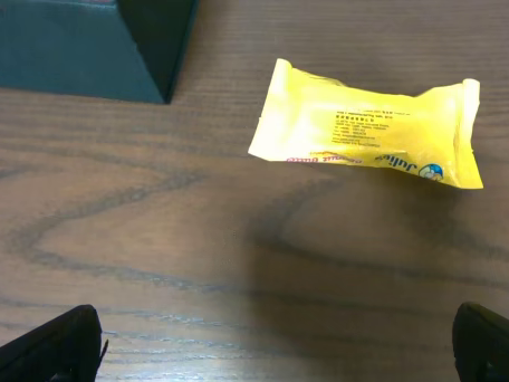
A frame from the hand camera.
Q: What is the vertical displacement of the yellow packet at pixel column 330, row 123 from the gripper axis in the end effector's frame?
A: Up: 1.0 inches
Q: Does the yellow packet appear on the left or right relative to the tool tip?
A: Right
Q: Tell me the distance between the camera and the yellow packet.
A: 8.0 inches
